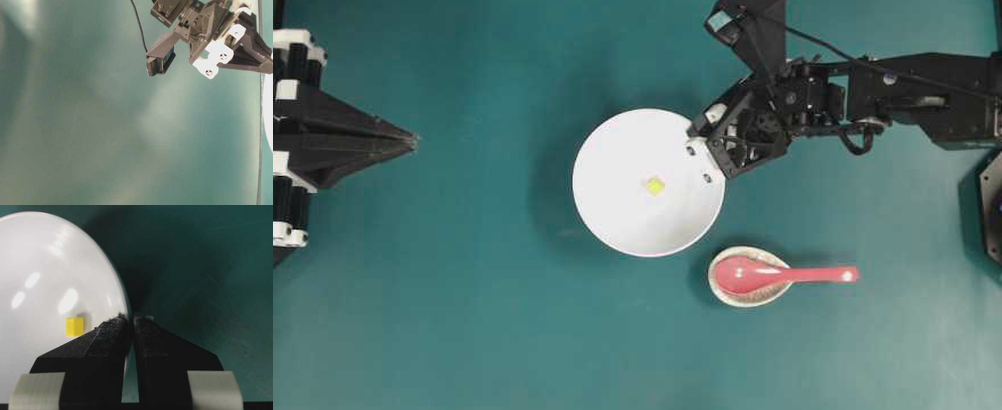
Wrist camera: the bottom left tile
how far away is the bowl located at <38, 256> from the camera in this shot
It's roughly 0.214 m from the lens.
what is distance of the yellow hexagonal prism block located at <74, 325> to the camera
0.217 m or so.
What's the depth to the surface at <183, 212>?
The surface at <183, 212> sits about 0.219 m away.
